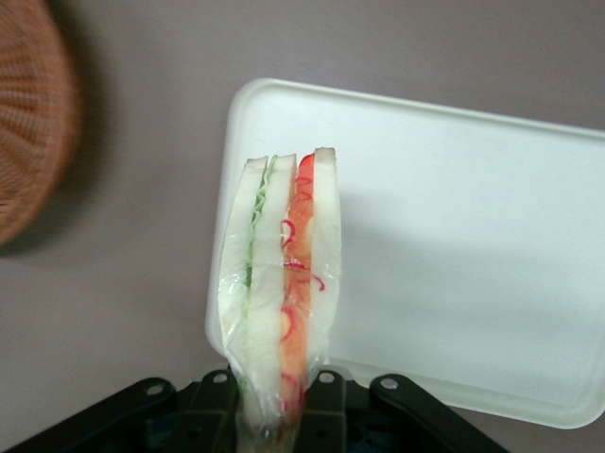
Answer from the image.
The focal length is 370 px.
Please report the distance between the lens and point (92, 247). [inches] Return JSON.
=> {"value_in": 14.5}
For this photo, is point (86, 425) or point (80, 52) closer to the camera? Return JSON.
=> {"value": "point (86, 425)"}
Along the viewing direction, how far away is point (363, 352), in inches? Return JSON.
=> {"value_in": 14.1}
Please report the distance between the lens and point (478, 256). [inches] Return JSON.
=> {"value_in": 12.8}
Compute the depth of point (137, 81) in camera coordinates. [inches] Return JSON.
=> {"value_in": 13.0}
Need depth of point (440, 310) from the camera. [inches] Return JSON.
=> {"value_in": 13.4}
